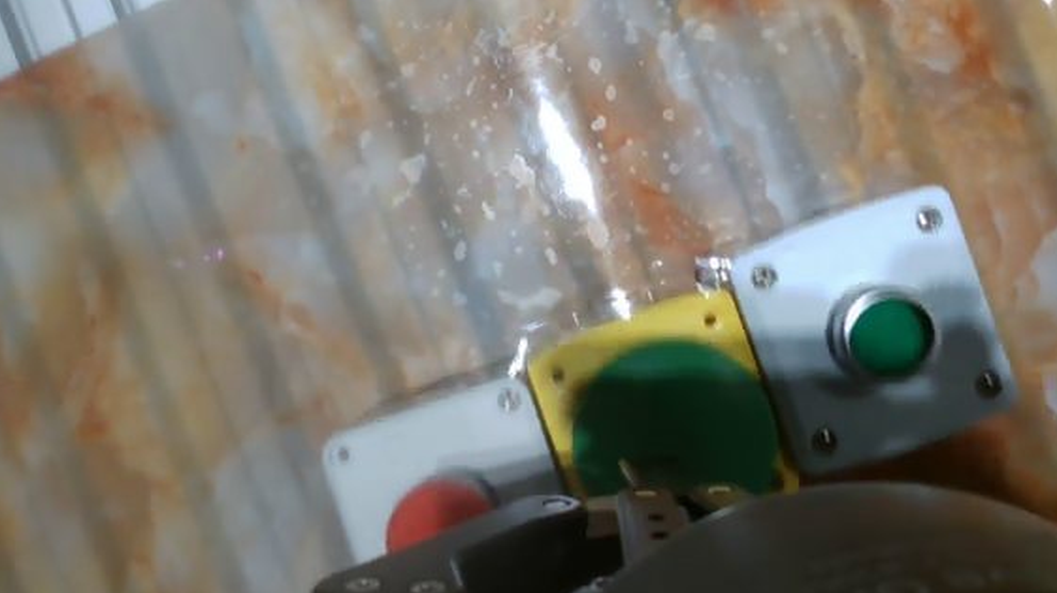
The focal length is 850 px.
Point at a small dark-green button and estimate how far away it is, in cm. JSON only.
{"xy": [894, 326], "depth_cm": 25.1}
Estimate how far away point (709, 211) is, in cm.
33.6
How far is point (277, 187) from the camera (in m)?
0.345
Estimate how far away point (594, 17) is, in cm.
33.6
